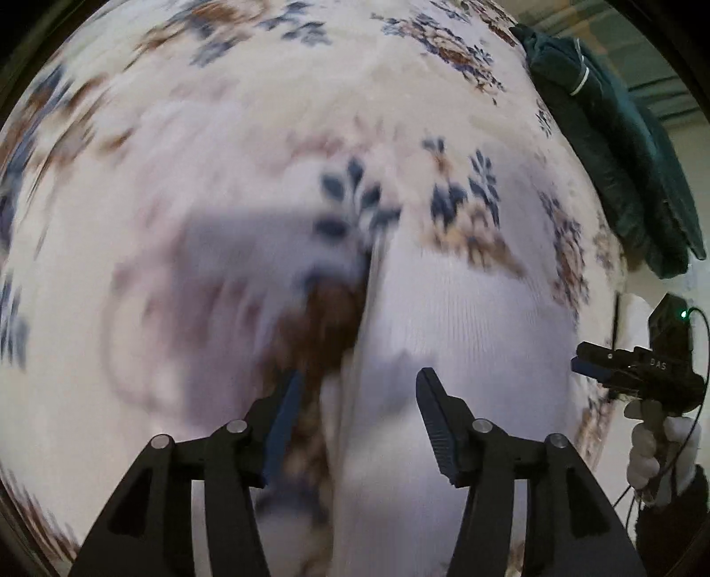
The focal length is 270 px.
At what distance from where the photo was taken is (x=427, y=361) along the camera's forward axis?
7.02 inches

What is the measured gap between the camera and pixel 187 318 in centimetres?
12.8

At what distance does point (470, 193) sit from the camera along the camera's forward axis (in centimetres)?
22.9

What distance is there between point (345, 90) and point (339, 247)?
5.59 inches

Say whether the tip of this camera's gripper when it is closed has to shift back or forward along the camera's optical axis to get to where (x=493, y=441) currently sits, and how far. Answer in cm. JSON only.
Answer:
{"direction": "back", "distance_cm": 6.5}

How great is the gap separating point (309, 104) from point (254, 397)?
0.669 feet

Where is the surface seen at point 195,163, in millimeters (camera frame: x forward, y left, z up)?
(129, 96, 85)

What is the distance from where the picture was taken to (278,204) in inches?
5.99

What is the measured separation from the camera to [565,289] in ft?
1.031

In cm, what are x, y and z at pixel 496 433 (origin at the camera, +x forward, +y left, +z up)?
(6.9, -4.4, -4.0)

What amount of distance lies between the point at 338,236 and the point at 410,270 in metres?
0.058

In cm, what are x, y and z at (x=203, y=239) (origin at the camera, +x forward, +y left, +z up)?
(13.2, 8.4, 3.5)

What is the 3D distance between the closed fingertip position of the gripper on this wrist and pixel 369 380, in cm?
3.7

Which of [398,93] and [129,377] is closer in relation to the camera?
[129,377]

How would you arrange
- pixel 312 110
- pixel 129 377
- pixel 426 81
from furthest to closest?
1. pixel 426 81
2. pixel 312 110
3. pixel 129 377

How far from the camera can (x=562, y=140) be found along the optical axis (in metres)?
0.379

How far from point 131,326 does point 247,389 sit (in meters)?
0.077

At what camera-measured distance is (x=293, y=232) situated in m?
0.156

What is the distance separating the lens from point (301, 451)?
15.0cm

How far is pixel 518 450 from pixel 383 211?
6.62 inches

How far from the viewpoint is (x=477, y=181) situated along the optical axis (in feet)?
0.776

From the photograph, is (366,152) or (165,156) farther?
(366,152)

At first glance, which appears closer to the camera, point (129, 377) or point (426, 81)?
point (129, 377)

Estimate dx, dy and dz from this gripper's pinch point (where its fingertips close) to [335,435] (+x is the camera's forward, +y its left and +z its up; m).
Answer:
(0.030, 0.012, -0.050)

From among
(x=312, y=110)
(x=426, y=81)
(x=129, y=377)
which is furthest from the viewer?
(x=426, y=81)

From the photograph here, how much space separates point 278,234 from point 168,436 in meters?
0.121

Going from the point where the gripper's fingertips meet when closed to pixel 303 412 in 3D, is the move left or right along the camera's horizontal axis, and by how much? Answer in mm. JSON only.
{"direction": "left", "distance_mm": 30}
